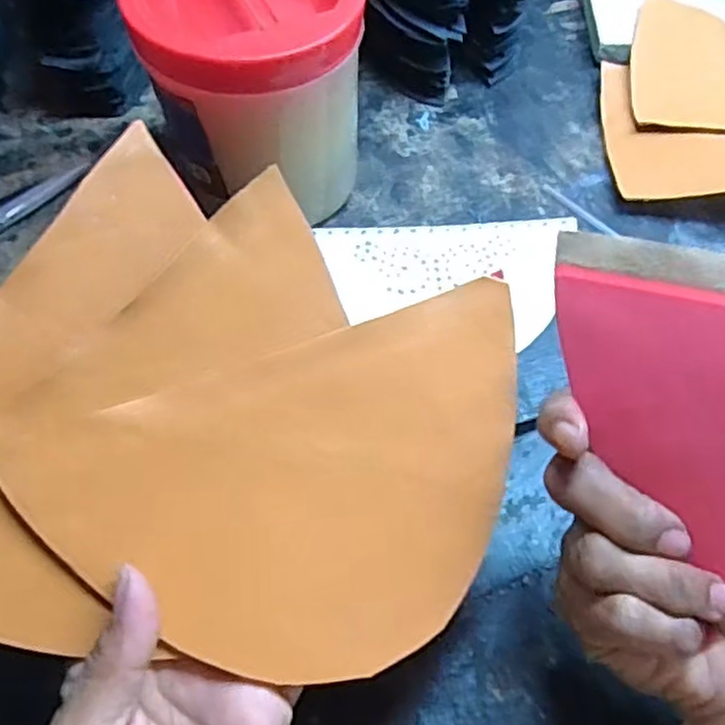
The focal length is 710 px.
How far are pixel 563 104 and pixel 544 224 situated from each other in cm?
12.2

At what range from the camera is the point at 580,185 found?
460mm

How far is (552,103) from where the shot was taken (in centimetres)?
50.6

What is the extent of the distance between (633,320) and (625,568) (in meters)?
0.080

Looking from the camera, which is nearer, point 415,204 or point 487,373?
point 487,373

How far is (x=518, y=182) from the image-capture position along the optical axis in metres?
0.464

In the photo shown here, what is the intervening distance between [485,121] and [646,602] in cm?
36.8

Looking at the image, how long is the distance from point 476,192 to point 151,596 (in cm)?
32.5

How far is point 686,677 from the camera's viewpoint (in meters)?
0.242

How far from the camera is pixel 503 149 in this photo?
1.581 feet

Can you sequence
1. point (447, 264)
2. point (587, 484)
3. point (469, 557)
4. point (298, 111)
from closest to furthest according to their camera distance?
point (587, 484)
point (469, 557)
point (298, 111)
point (447, 264)

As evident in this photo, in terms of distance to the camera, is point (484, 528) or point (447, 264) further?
point (447, 264)

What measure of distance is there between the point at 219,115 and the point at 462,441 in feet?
0.699

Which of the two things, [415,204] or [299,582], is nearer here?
[299,582]

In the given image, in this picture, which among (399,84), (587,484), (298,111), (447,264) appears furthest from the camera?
(399,84)

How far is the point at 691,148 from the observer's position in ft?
1.473

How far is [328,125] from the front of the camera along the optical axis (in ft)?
1.311

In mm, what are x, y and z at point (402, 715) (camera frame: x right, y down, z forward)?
(17, 145, 300)

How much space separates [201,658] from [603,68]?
47.4 centimetres

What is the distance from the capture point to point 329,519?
0.869 ft

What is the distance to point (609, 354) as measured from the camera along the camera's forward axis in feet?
0.785

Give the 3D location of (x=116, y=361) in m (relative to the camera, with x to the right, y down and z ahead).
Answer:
(-0.084, -0.001, 0.248)

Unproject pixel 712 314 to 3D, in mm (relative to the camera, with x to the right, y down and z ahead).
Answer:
(110, -15, 218)
